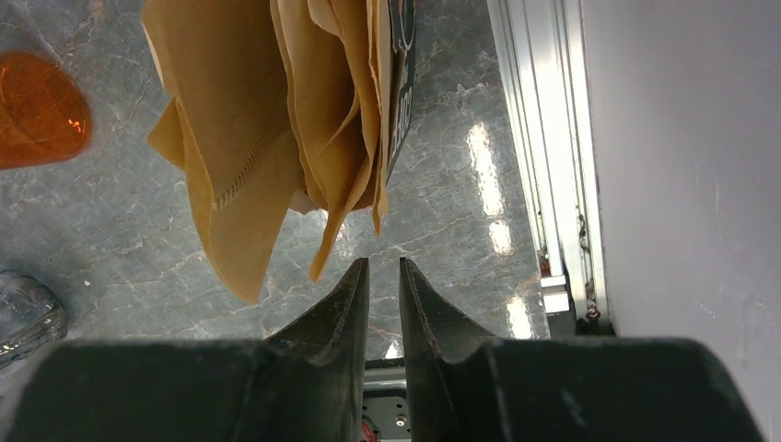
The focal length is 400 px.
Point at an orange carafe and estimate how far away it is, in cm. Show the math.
Location: (44, 110)
Opposite edges: (45, 61), (45, 163)
Size in pixels = 163 - 61 = 102 px
Actual size ≈ 8.4 cm
Distance from the camera = focal length × actual size / size in pixels = 400 × 8.4 / 102 = 32.9 cm
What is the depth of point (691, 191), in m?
0.164
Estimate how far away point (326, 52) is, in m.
0.112
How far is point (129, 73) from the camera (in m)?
0.311
